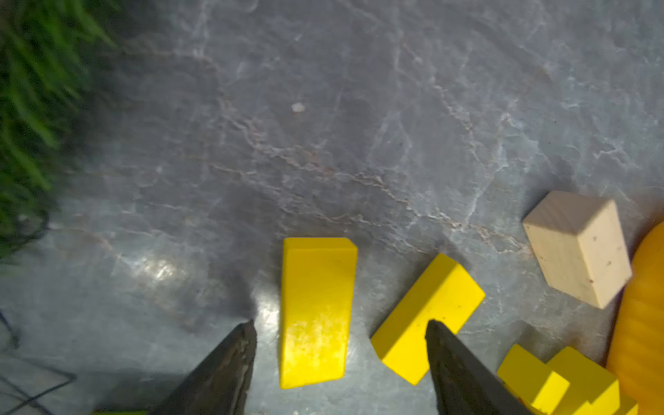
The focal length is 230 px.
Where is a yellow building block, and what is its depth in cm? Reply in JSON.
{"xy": [443, 297], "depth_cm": 12.0}
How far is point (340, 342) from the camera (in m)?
0.11
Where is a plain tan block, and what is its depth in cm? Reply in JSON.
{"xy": [572, 223], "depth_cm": 12.5}
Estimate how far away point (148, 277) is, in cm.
9.3
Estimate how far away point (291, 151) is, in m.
0.10
